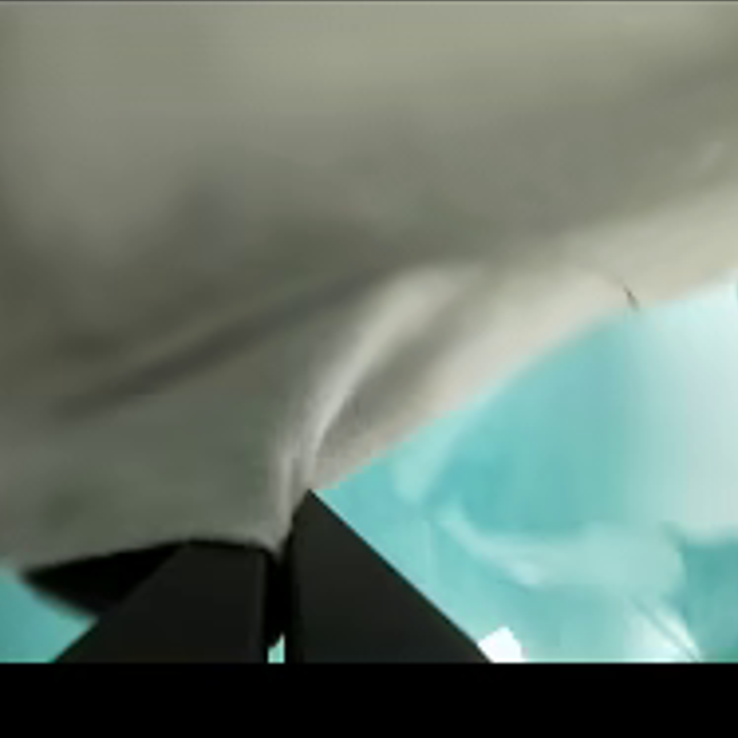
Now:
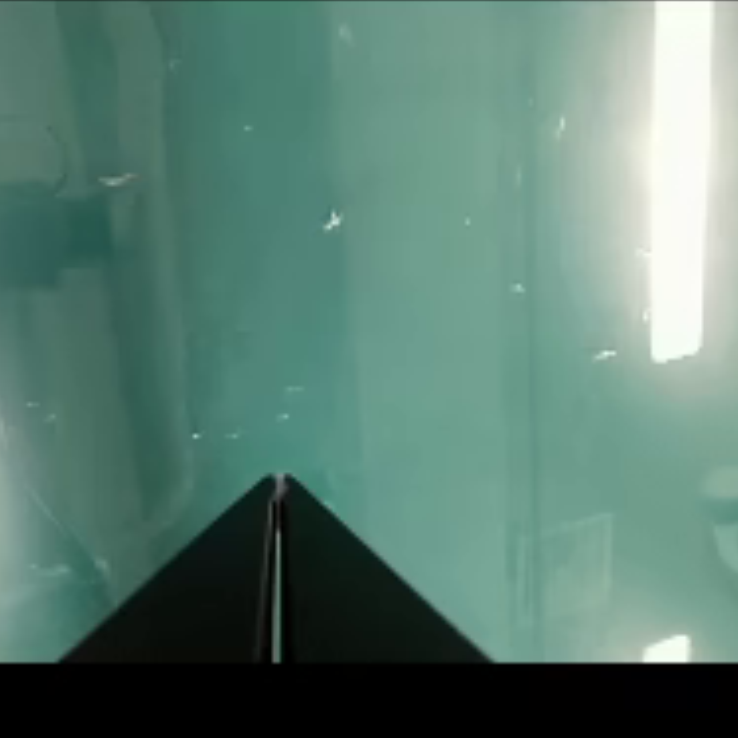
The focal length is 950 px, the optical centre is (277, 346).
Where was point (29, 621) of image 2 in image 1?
out of view
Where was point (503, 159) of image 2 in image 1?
out of view
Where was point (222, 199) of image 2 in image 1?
out of view
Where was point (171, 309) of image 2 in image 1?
out of view
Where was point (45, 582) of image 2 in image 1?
out of view
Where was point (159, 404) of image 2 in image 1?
out of view
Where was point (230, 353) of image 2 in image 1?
out of view
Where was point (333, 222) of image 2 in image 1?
out of view
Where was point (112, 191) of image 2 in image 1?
out of view
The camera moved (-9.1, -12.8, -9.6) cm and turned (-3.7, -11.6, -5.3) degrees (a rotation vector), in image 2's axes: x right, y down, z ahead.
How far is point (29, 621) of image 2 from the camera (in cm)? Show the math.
Same point in image 1: out of view, so can't triangulate
Estimated depth ~ 35.4 cm
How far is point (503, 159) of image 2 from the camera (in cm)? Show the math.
Same point in image 1: out of view, so can't triangulate
Estimated depth ~ 35.8 cm
